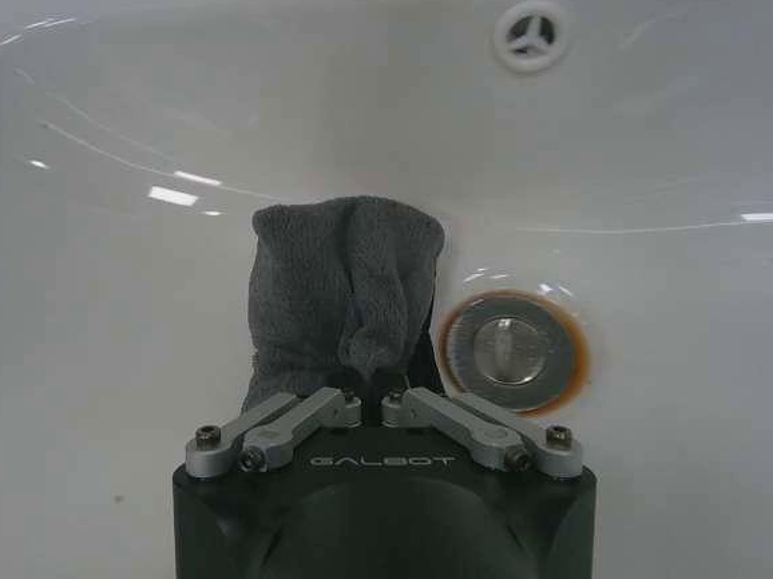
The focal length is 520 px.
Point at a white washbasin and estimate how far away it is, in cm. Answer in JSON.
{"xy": [289, 70], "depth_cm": 23.8}
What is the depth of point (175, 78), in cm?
25.0
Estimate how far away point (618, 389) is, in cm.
22.6
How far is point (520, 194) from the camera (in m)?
0.254
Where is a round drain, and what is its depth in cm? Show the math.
Location: (530, 34)
Edges: (494, 36), (569, 36)
Size in pixels = 569 − 494 = 75 px
True size ≈ 2.9 cm
Distance from the camera = focal length × true size / size in pixels = 520 × 2.9 / 75 = 20.1 cm
